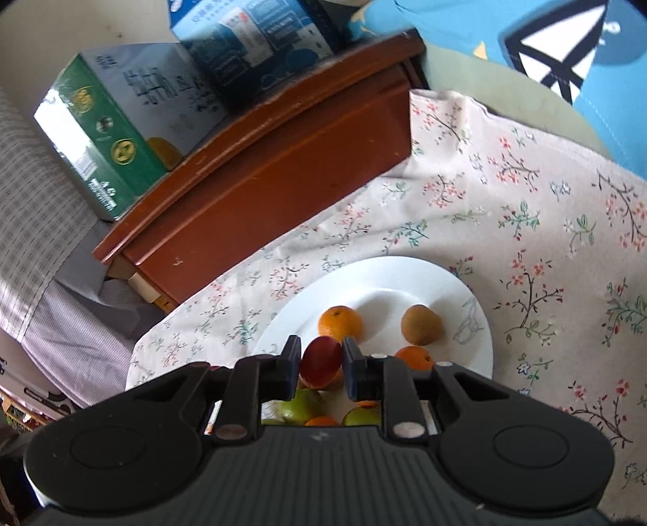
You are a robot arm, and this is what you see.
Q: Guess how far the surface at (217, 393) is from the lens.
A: 8.5 cm
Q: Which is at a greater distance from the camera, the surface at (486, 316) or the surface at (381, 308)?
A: the surface at (381, 308)
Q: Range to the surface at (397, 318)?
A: 22.9 cm
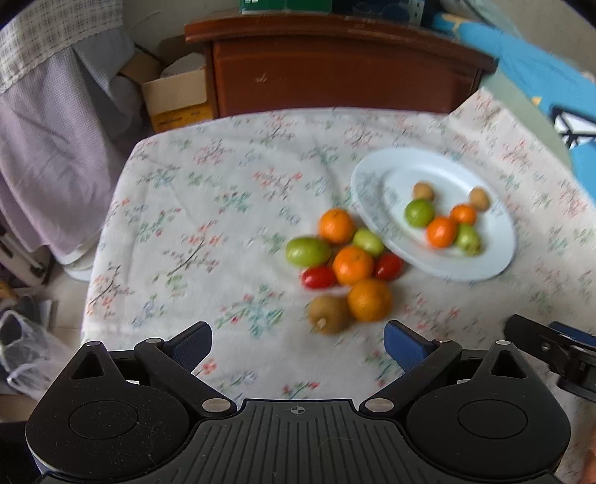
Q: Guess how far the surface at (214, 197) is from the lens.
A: 28.4 cm
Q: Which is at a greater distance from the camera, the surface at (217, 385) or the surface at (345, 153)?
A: the surface at (345, 153)
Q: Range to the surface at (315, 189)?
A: 29.2 cm
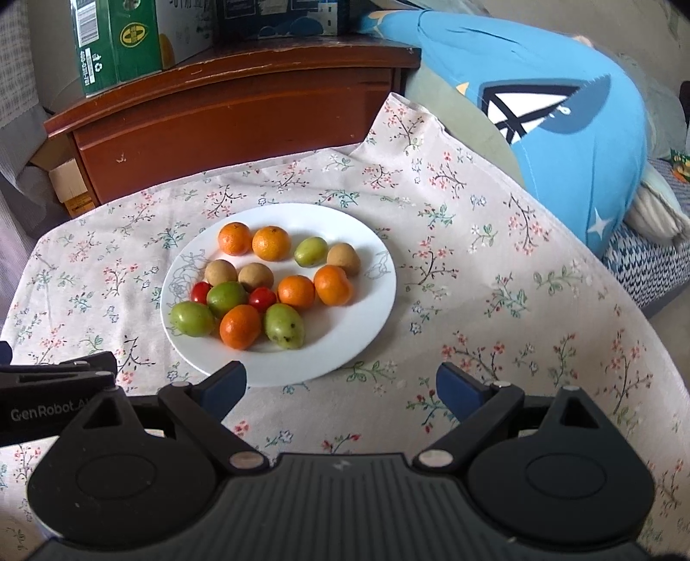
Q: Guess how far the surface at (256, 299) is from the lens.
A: 23.6 cm
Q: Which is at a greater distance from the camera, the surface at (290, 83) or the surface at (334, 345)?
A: the surface at (290, 83)
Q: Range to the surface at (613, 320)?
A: 18.6 cm
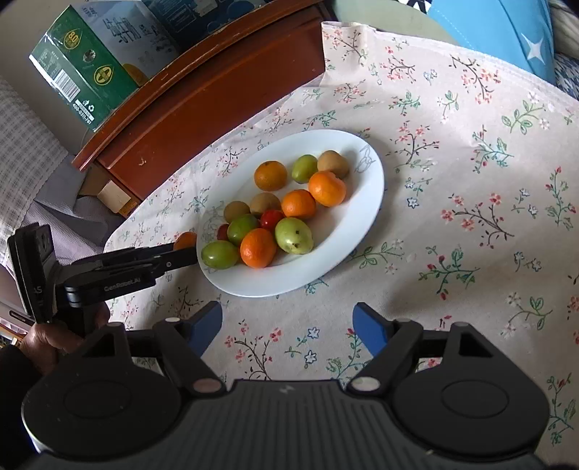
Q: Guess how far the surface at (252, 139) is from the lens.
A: 36.3 cm
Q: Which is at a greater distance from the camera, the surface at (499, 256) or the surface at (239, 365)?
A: the surface at (239, 365)
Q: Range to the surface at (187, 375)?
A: 6.0 cm
